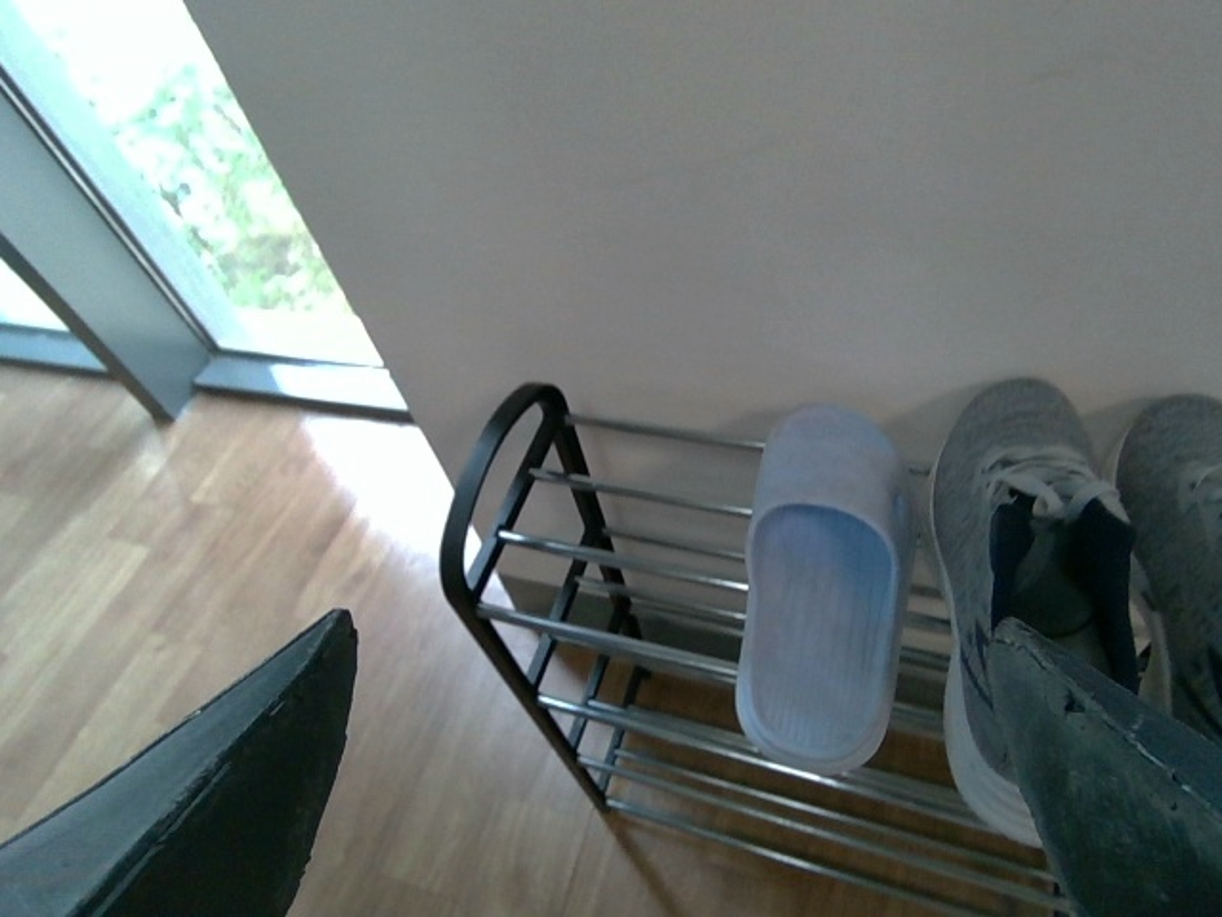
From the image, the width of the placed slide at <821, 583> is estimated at 9 centimeters.
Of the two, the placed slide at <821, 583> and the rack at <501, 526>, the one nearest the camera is the placed slide.
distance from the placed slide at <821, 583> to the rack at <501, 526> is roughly 22 centimeters
